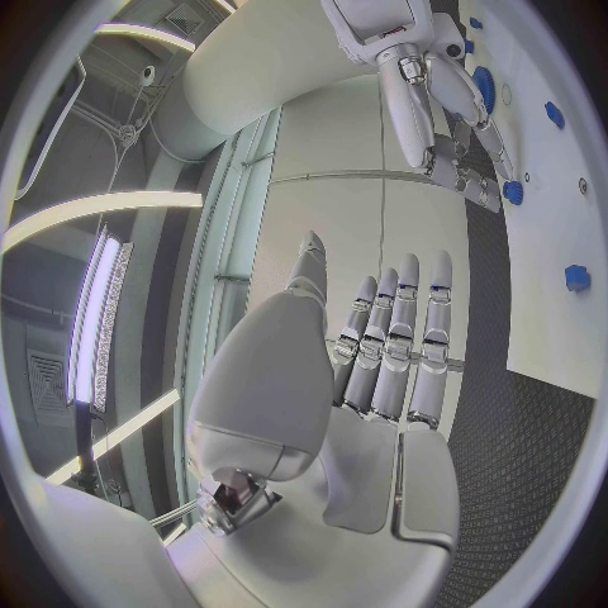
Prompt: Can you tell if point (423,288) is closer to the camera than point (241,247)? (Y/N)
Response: Y

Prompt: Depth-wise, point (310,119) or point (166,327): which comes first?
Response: point (310,119)

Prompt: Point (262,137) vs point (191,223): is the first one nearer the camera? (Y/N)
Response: N

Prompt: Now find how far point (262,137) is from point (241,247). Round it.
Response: 141cm

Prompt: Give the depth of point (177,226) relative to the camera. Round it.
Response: 145cm

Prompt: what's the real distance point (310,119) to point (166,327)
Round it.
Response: 217cm

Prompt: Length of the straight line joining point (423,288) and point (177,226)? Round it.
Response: 219cm

